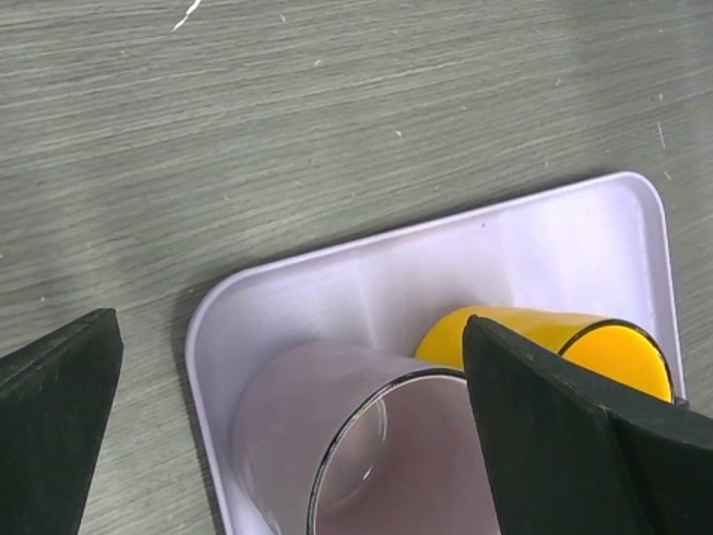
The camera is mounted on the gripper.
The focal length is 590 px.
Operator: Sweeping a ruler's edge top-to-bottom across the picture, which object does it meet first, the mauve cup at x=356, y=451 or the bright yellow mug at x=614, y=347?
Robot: the bright yellow mug
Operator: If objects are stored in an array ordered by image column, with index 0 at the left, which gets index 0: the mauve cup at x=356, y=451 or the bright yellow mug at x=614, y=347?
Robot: the mauve cup
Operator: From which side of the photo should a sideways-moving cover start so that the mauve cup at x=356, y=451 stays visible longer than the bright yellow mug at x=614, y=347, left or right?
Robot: right
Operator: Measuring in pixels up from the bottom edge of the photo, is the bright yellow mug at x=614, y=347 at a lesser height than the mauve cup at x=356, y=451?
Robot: no
